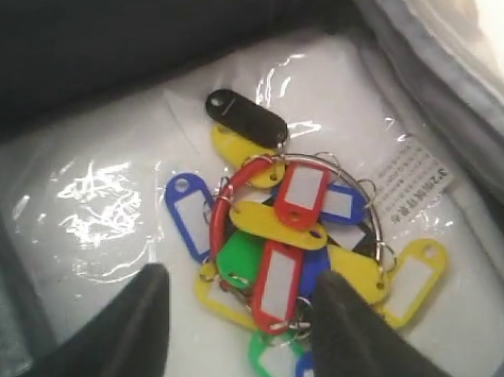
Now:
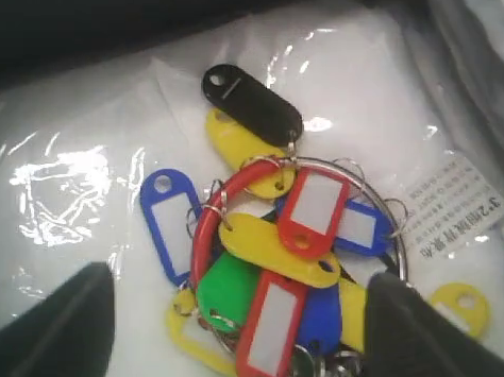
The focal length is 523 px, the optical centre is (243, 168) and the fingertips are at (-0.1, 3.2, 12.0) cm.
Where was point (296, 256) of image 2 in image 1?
[291, 228]
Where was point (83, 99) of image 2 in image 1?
[112, 126]
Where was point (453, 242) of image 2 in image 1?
[415, 208]
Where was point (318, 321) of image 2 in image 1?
[314, 276]
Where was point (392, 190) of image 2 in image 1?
[363, 172]
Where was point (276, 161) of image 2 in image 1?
[270, 159]
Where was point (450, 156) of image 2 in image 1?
[404, 141]
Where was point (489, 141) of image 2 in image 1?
[431, 126]
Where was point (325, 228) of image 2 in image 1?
[312, 205]
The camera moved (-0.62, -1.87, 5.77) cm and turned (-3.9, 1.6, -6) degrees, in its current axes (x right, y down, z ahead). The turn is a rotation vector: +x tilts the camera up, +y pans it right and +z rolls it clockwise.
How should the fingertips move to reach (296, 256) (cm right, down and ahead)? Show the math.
In image 1: (291, 228)
Lens distortion: small
Corrected for the turn = (291, 228) rotated by (3.9, -1.6, 6) degrees = (271, 196)
Disparity in y = 196 - 256 = -60 px
Pixels from centre = 196 - 168 = 28 px
Depth = (focal length × move down - pixels from centre × move ahead) / disparity = (523 × (-1.87) - 28 × 5.77) / (-60) = (-978.01 - 161.56) / (-60) = -1139.57 / (-60) = 19.0 cm
Right of the camera = (x - centre x) × depth / focal length = (296 - 243) × 19.0 / 523 = 1.9 cm
Down from the camera = (y - centre y) × depth / focal length = (256 - 168) × 19.0 / 523 = 3.2 cm
Offset = (right, down, depth) - fingertips = (1.9, 3.2, 19.0) - (-0.1, 3.2, 12.0) = (2.0, 0.0, 7.0) cm
Between the fingers? no
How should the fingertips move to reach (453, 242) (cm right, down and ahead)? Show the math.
In image 1: (415, 208)
Lens distortion: small
Corrected for the turn = (415, 208) rotated by (3.9, -1.6, 6) degrees = (395, 189)
Disparity in x = 395 - 453 = -58 px
Pixels from centre = 395 - 243 = 152 px
Depth = (focal length × move right - pixels from centre × move ahead) / disparity = (523 × (-0.62) - 152 × 5.77) / (-58) = (-324.26 - 877.04) / (-58) = -1201.3 / (-58) = 20.7 cm
Right of the camera = (x - centre x) × depth / focal length = (453 - 243) × 20.7 / 523 = 8.3 cm
Down from the camera = (y - centre y) × depth / focal length = (242 - 168) × 20.7 / 523 = 2.9 cm
Offset = (right, down, depth) - fingertips = (8.3, 2.9, 20.7) - (-0.1, 3.2, 12.0) = (8.4, -0.3, 8.7) cm
Between the fingers? no
